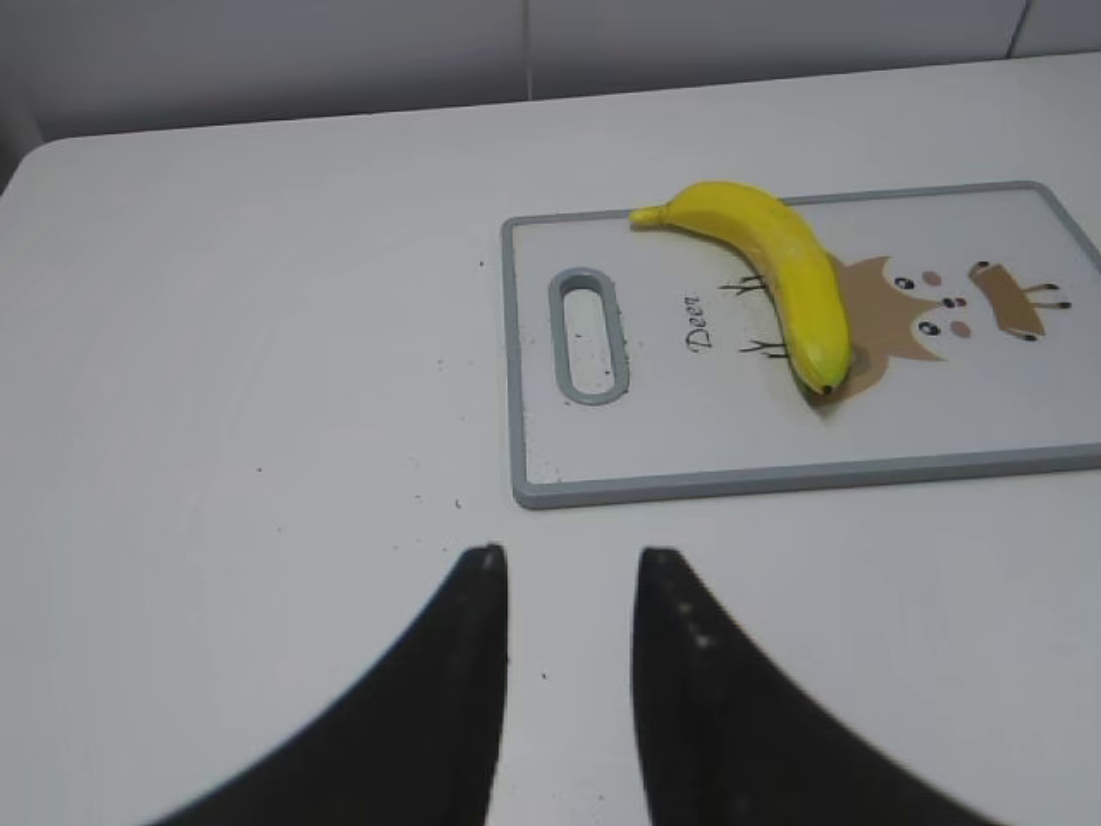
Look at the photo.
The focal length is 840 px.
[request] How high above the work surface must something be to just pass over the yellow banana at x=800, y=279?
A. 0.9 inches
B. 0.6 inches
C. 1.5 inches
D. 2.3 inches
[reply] C
